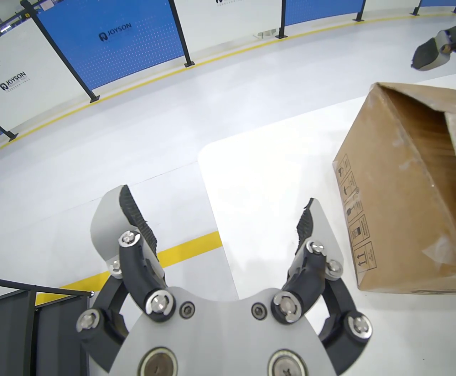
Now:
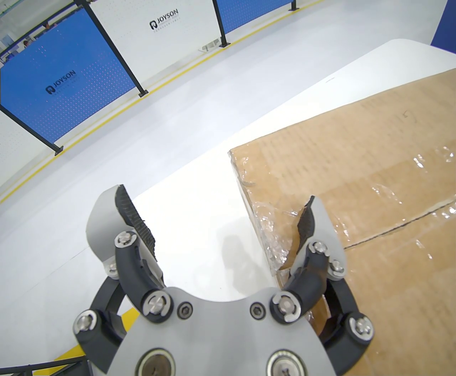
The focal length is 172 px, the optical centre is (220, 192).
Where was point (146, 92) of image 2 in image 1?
[192, 63]
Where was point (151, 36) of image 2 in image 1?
[214, 10]
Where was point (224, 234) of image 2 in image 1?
[300, 189]
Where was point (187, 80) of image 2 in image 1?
[236, 61]
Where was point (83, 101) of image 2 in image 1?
[130, 56]
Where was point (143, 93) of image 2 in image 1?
[189, 64]
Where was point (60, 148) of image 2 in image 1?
[96, 97]
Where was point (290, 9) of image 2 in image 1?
[355, 19]
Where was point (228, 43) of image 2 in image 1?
[285, 36]
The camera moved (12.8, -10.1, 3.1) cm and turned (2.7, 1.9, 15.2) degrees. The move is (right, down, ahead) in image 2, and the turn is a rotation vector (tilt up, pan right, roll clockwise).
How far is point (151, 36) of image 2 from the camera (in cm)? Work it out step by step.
In image 1: (214, 10)
Lens distortion: too large to triangulate
Depth: about 198.1 cm
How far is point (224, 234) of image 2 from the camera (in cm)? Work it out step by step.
In image 1: (300, 189)
Lens distortion: small
With the camera's turn undone = (300, 189) rotated by (-2.7, -1.9, -15.2) degrees = (291, 177)
Parallax in x = 291 - 224 = 67 px
Pixels from centre = 291 - 220 = 71 px
Depth = (focal length * move right - pixels from centre * move ahead) / parallax = (172 * 12.8 - 71 * 3.1) / 67 = (2201.6 - 220.1) / 67 = 1981.5 / 67 = 29.6 cm
